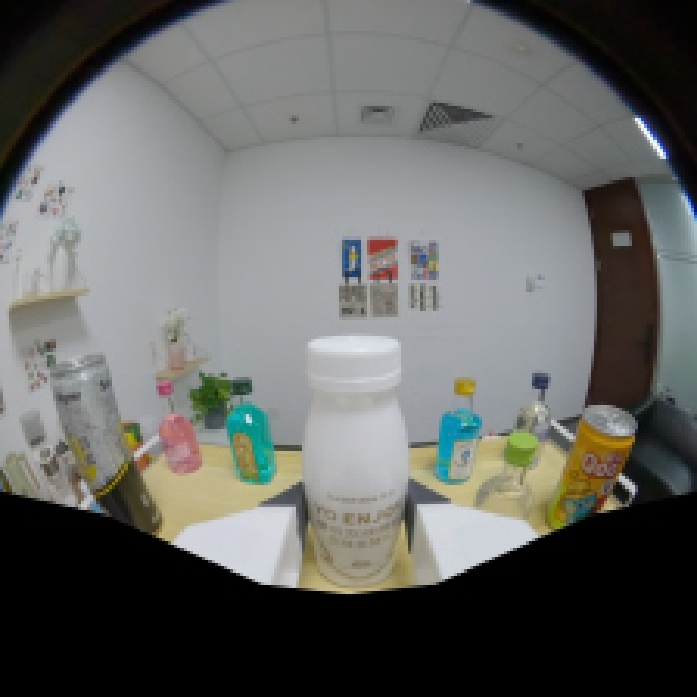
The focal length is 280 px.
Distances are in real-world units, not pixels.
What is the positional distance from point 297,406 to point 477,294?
162.8cm

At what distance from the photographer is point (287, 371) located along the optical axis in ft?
6.53

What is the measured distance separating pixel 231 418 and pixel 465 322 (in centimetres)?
197.5

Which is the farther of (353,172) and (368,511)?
(353,172)

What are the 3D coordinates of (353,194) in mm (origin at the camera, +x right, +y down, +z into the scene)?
(32, -1130, 1739)

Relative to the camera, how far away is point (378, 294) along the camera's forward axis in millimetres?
1877

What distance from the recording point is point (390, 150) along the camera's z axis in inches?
65.36

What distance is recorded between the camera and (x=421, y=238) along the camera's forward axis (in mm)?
1797

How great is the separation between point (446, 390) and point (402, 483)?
2.06 m

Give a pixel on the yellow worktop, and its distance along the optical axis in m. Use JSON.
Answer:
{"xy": [443, 502], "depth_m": 0.094}

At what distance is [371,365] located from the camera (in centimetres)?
9.7

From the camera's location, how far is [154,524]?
0.440ft

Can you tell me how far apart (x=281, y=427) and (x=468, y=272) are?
74.47 inches

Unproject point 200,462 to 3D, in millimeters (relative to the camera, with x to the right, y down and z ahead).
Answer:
(-159, 120, 243)

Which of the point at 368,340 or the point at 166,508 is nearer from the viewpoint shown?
the point at 368,340

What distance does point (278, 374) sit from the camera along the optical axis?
2.00 meters

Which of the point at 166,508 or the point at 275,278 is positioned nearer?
the point at 166,508

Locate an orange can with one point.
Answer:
[592, 462]

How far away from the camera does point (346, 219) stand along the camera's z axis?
1.78 m
